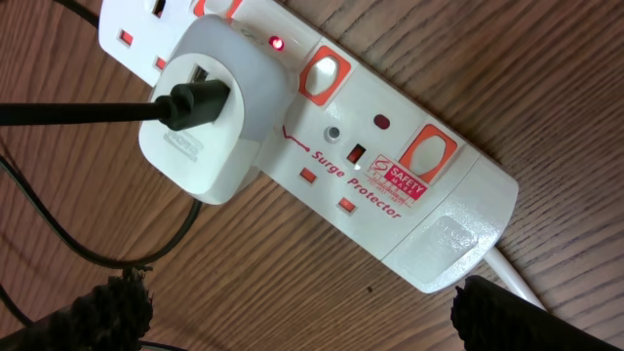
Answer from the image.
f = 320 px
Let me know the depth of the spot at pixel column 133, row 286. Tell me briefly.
Around 0.085 m.
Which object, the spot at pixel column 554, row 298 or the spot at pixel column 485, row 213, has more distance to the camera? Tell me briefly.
It's the spot at pixel column 554, row 298.
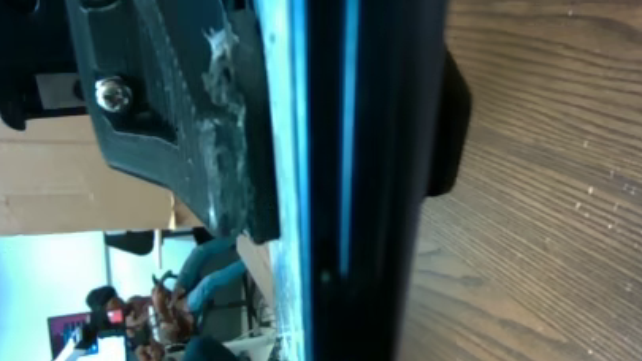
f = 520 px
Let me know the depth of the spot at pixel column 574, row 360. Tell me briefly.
Around 0.253 m.
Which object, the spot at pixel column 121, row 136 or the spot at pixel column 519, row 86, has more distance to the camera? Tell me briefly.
It's the spot at pixel column 519, row 86.
